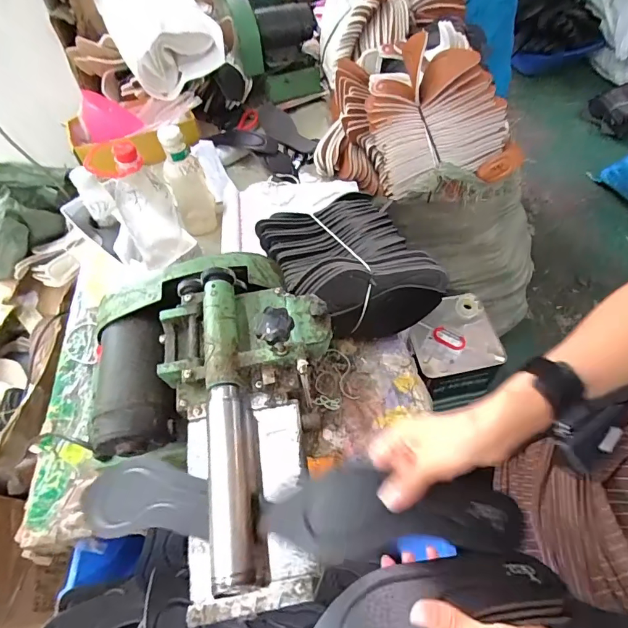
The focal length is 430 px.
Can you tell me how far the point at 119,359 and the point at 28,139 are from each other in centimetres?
88.1

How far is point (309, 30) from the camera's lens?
1.14 meters

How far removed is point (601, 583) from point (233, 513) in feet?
1.05

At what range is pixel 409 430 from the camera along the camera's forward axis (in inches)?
15.28

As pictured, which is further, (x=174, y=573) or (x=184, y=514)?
(x=174, y=573)

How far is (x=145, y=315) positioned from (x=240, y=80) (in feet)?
2.62

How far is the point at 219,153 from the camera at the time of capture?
3.360 ft

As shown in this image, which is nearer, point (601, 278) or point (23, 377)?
point (23, 377)

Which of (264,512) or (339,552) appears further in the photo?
(264,512)

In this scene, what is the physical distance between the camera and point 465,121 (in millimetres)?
814

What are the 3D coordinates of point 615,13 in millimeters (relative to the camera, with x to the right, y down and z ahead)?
(1474, -1467, 1962)

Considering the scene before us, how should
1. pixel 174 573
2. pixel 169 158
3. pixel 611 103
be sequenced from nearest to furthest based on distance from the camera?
pixel 174 573
pixel 169 158
pixel 611 103

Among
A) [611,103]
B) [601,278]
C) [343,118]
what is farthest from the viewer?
[611,103]

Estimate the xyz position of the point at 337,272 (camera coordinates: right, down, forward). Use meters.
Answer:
(0.038, -0.063, 0.654)

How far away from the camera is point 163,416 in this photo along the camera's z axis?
539 mm

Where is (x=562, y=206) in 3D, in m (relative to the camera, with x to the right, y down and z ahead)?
(1.154, -0.499, 1.896)

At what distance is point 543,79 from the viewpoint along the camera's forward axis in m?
2.11

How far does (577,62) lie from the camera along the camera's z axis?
81.56 inches

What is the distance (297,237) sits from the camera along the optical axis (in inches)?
32.32

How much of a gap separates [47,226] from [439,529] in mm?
1219

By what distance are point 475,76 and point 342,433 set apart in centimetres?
67.7

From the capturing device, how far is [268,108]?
3.731 ft

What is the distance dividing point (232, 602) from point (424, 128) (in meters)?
0.83
